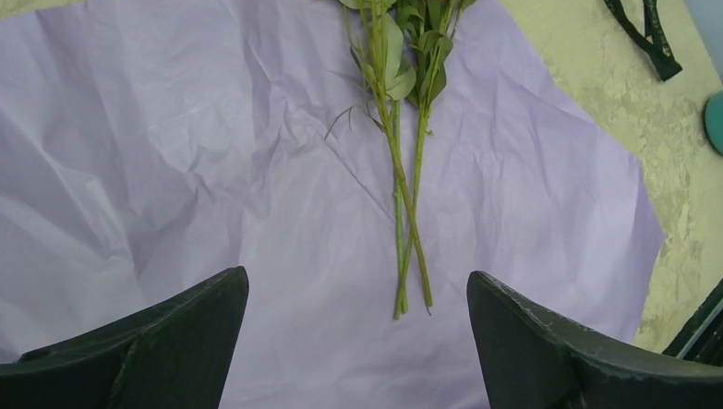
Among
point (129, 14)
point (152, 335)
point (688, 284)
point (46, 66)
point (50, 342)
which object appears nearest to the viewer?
point (152, 335)

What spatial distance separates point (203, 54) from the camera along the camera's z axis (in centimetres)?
32.6

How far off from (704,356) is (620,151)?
0.29 m

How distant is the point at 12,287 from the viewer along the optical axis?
0.27 metres

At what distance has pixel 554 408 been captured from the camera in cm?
7.6

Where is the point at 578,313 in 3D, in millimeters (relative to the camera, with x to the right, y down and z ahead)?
(239, 120, 426)

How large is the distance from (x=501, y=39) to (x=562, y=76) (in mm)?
93

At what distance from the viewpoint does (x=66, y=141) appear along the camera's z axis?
28.6 cm

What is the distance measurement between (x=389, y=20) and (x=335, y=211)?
178mm

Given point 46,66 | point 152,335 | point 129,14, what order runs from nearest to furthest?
point 152,335
point 46,66
point 129,14

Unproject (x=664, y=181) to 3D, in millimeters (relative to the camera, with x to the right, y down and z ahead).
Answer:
(399, -30, 506)

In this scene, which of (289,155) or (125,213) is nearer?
(125,213)

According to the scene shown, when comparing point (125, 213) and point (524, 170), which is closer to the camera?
point (125, 213)

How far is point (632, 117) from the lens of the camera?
1.639ft

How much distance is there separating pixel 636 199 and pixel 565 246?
12.6 centimetres

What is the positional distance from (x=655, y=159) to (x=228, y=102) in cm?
52.5

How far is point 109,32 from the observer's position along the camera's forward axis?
305 millimetres

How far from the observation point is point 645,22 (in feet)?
1.75

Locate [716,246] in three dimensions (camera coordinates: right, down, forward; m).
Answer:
(0.491, 0.059, 0.527)

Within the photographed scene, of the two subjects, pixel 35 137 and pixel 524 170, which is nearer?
pixel 35 137

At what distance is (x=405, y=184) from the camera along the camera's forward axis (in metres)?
0.36

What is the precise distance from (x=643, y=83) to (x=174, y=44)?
559 mm

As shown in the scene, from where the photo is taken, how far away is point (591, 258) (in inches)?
17.44
